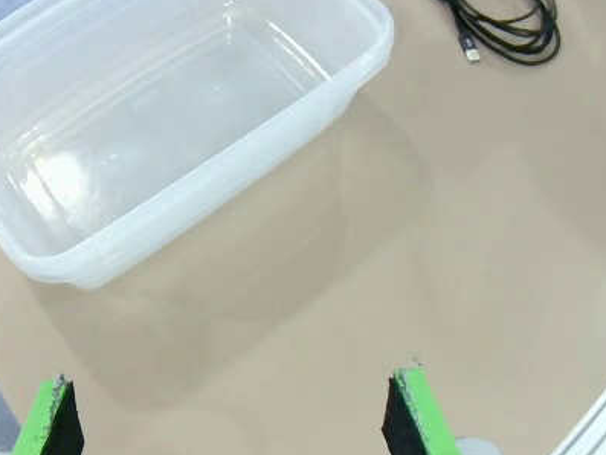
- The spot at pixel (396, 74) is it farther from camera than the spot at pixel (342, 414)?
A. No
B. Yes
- B. Yes
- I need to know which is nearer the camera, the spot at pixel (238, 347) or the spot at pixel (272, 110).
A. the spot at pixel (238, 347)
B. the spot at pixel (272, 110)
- A. the spot at pixel (238, 347)
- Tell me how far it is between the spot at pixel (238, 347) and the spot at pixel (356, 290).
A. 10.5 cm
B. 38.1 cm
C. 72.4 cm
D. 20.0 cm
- A. 10.5 cm
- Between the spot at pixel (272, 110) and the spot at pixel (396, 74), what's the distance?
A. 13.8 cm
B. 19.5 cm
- A. 13.8 cm
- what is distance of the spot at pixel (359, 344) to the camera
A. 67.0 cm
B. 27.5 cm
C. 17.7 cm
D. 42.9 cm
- D. 42.9 cm
